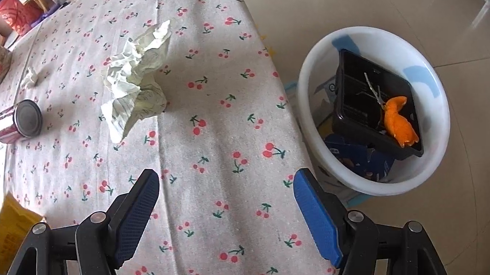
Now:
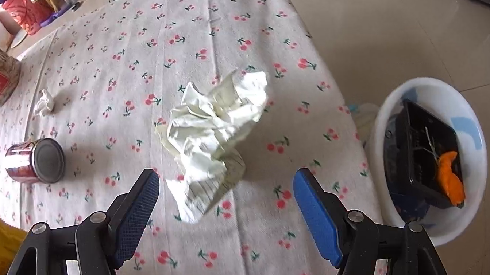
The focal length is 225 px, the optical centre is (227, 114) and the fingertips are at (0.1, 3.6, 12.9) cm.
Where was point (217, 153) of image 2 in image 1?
[132, 77]
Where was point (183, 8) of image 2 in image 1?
out of view
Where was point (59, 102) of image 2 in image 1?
[41, 76]
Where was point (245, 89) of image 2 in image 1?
[158, 32]
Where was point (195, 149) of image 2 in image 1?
[119, 78]
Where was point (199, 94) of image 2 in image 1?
[130, 43]
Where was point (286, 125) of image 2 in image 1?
[206, 67]
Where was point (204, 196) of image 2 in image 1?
[123, 114]
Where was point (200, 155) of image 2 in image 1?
[122, 82]
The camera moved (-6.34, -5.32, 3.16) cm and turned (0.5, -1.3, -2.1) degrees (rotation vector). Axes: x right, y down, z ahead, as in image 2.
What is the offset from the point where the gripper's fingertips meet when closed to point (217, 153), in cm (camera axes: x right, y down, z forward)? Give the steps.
Same point in image 1: (132, 77)
Lens distortion: too large to triangulate
Depth by eye ≈ 13.2 cm
Right of the camera = (x − centre x) × depth / focal length = (217 − 227) × 13.2 / 225 = -0.6 cm
Down from the camera = (y − centre y) × depth / focal length = (153 − 114) × 13.2 / 225 = 2.3 cm
Offset = (right, down, depth) − fingertips = (-0.6, 2.3, 13.2) − (0.1, 3.6, 12.9) = (-0.7, -1.3, 0.3) cm
Between the fingers? maybe
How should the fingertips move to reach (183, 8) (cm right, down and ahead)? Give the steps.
Same point in image 1: out of view, so can't triangulate
Depth by eye ≈ 26.3 cm
Right of the camera ≈ -5.6 cm
Down from the camera ≈ -13.5 cm
Offset = (right, down, depth) − fingertips = (-5.6, -13.5, 26.3) − (0.1, 3.6, 12.9) = (-5.7, -17.1, 13.4) cm
Between the fingers? no
